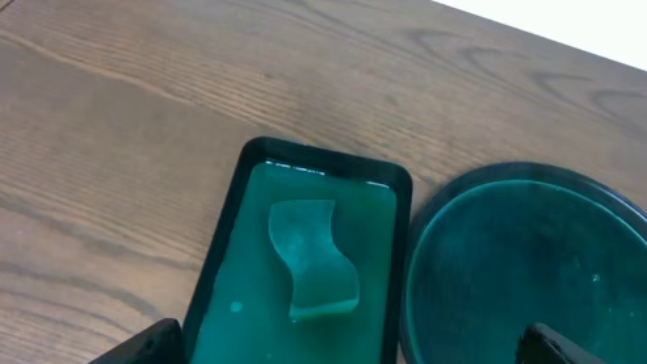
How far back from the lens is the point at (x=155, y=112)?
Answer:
53.0cm
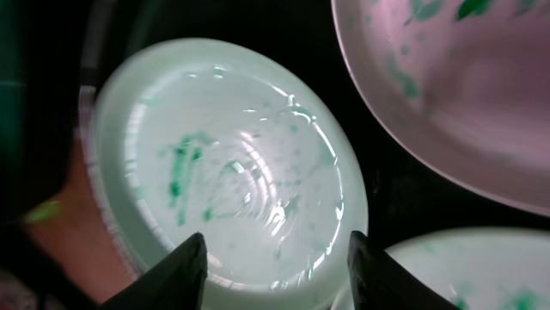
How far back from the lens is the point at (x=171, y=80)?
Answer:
16.7cm
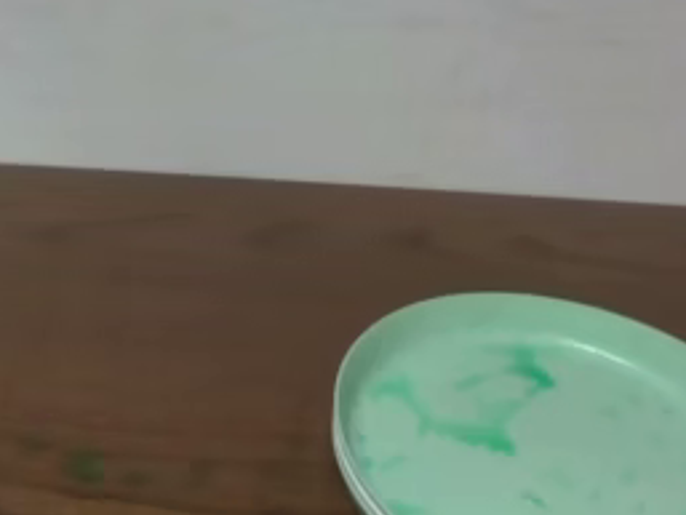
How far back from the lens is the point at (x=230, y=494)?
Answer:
34.3cm
